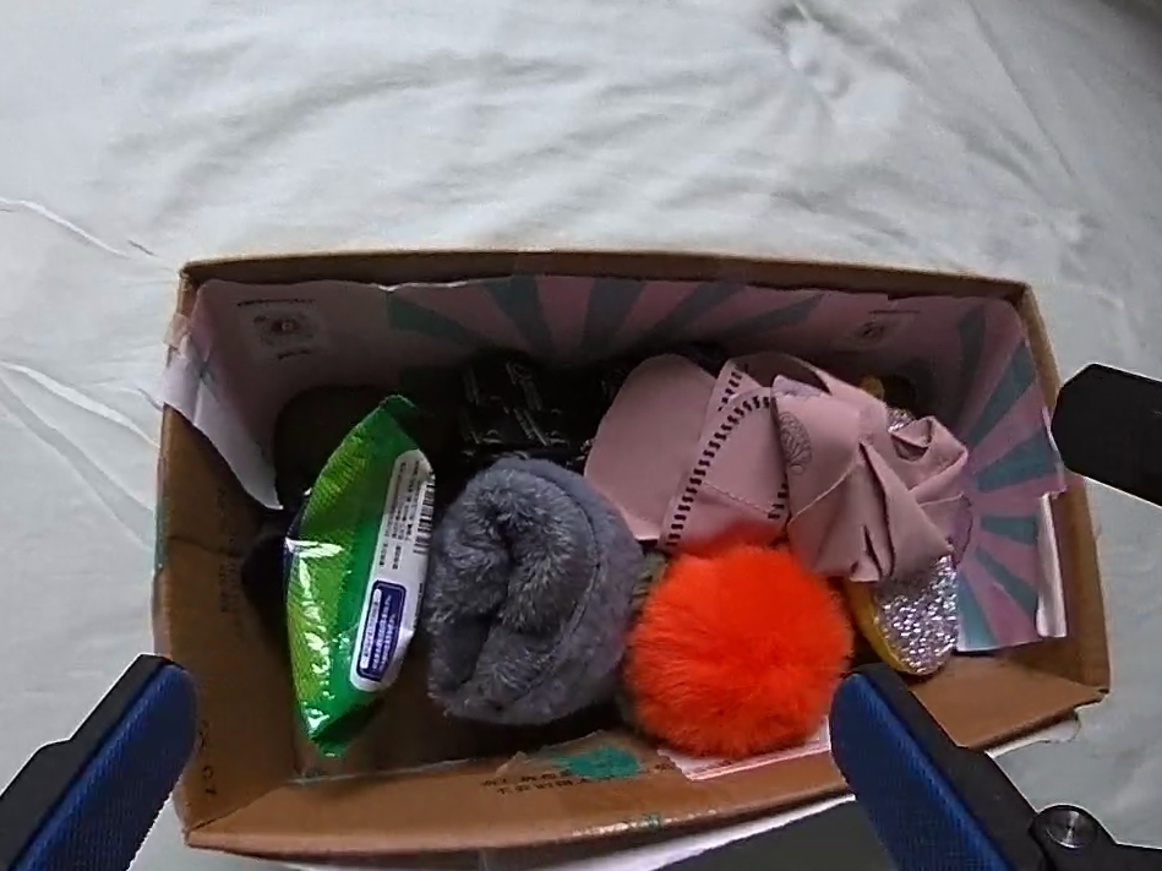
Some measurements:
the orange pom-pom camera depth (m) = 0.217
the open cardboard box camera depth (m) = 0.227
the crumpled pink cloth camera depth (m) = 0.238
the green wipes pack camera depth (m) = 0.221
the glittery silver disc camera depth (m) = 0.250
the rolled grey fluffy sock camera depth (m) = 0.230
